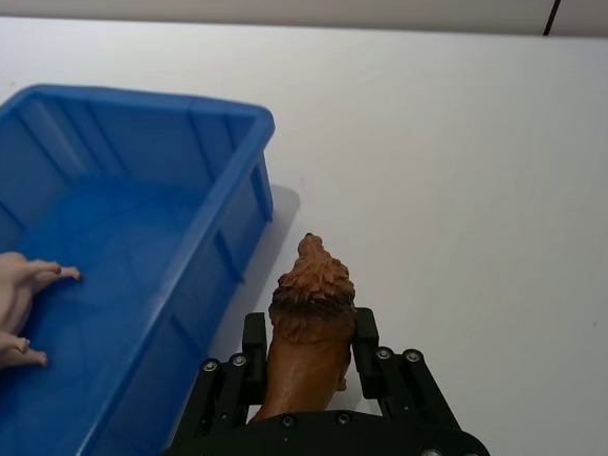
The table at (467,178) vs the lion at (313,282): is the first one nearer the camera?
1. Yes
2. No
2
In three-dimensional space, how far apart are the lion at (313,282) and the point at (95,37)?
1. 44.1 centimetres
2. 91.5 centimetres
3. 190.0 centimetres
1
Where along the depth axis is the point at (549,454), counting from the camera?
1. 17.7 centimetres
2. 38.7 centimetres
1
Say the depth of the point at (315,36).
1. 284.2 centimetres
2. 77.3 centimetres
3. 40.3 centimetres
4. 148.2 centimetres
3
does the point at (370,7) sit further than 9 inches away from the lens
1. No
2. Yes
2
